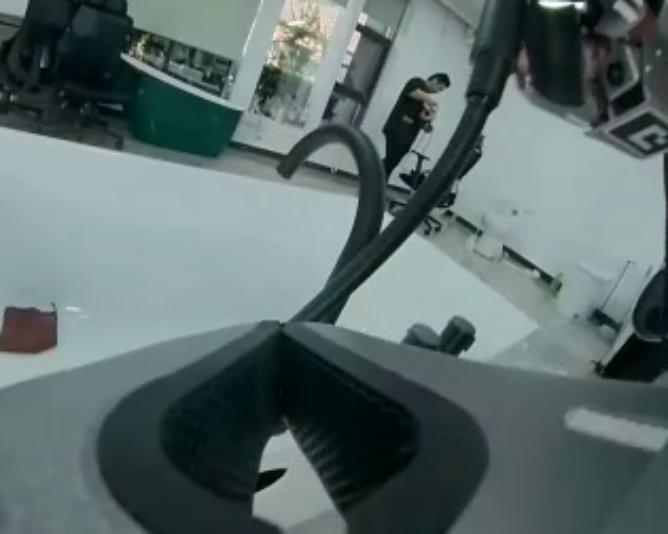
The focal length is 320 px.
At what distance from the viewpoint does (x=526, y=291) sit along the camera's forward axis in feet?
10.308

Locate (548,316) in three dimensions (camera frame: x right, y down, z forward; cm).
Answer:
(194.0, 53.9, 284.0)

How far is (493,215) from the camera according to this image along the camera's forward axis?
3.431 metres

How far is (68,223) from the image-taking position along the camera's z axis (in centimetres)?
63.0

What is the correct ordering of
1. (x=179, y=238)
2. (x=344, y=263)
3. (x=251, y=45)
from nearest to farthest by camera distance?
(x=344, y=263) < (x=179, y=238) < (x=251, y=45)

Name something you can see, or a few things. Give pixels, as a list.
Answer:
- hose (384, 238)

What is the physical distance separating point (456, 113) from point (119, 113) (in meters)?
4.494

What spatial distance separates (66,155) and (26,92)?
1603mm

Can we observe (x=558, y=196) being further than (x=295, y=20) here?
Yes

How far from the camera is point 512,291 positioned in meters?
2.994

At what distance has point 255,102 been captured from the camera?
10.234ft

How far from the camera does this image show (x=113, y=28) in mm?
1497

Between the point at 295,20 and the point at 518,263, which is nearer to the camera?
the point at 295,20

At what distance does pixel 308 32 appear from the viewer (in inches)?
113.04

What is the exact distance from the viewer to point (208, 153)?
2597mm

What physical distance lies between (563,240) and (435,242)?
154.8cm

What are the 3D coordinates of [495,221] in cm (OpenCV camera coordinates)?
(177.3, -42.2, 342.9)

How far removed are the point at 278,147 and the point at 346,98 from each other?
114.3 cm
